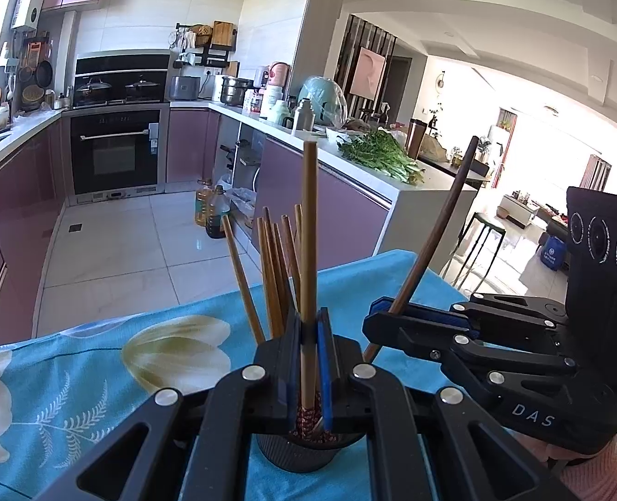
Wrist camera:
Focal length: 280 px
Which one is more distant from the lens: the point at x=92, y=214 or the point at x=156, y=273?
point at x=92, y=214
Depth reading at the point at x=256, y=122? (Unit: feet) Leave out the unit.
4.3
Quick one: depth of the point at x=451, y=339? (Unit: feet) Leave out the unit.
0.4
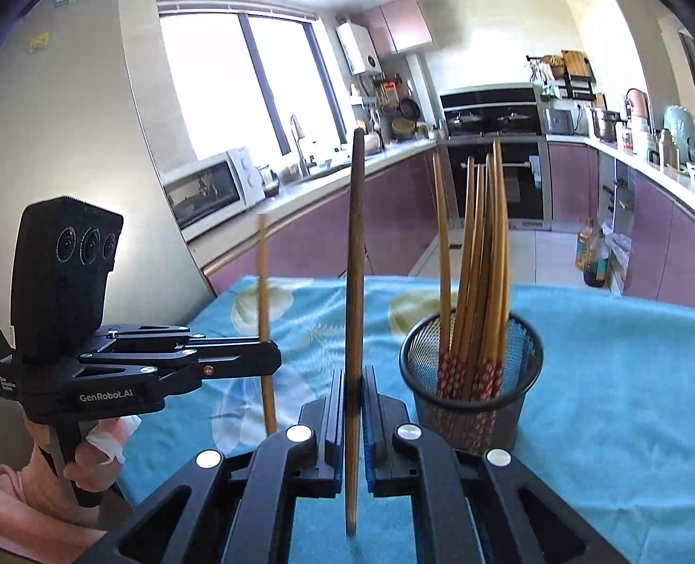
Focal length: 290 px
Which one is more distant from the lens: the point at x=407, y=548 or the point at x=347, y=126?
point at x=347, y=126
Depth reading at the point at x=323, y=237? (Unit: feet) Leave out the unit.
3.5
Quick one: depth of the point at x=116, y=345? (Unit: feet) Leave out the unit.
0.4
